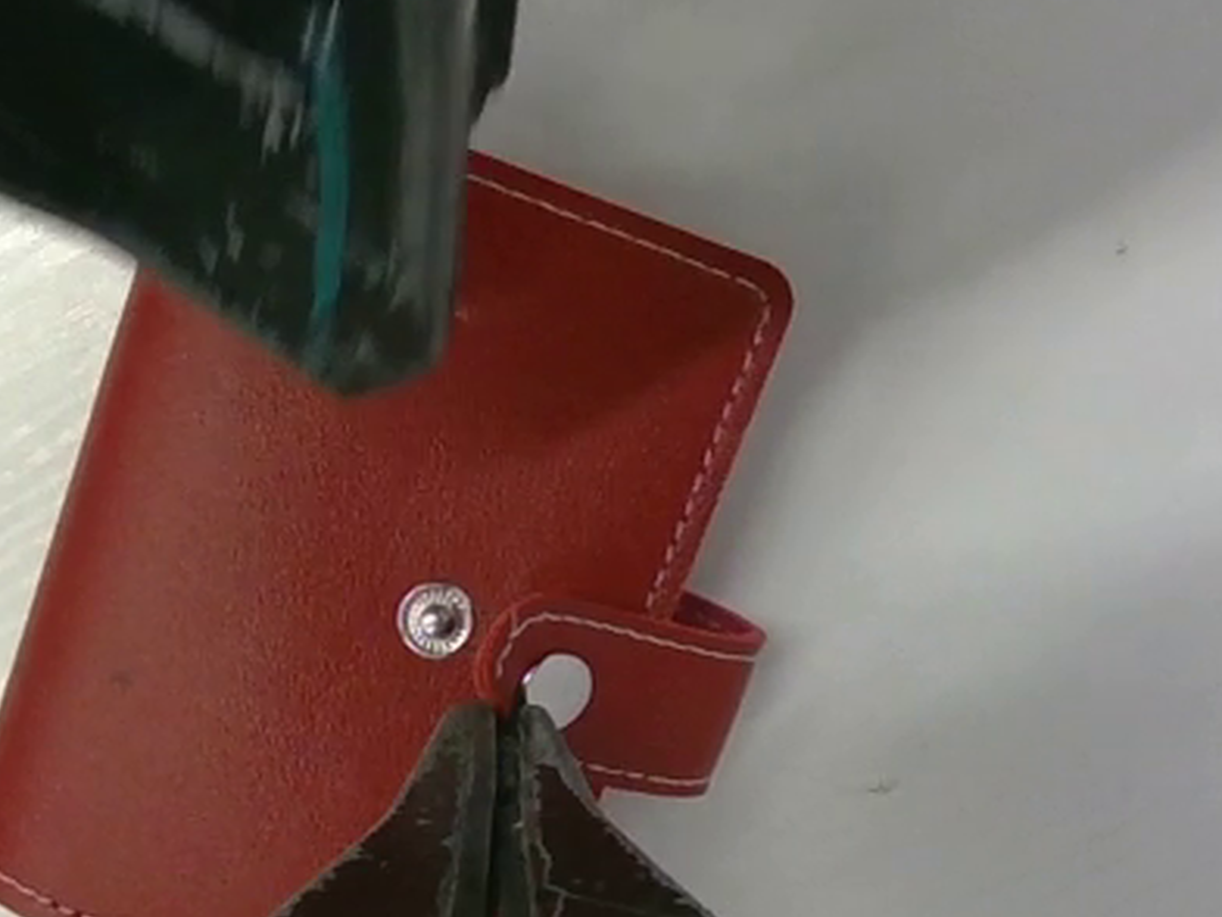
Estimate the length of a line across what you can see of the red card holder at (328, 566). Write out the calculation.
Actual span ≈ 8.3 cm
Opposite edges: (72, 485), (739, 693)
Apparent span = sqrt((739 - 72)^2 + (693 - 485)^2) = 699 px
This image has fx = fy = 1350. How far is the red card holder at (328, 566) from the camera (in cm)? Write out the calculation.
Depth = focal length * actual span / apparent span = 1350 * 8.3 / 699 = 16.0 cm
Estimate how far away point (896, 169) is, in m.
0.169
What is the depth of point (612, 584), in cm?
15.9
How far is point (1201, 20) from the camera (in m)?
0.165
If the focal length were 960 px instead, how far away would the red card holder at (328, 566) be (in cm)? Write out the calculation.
Depth = focal length * actual span / apparent span = 960 * 8.3 / 699 = 11.4 cm
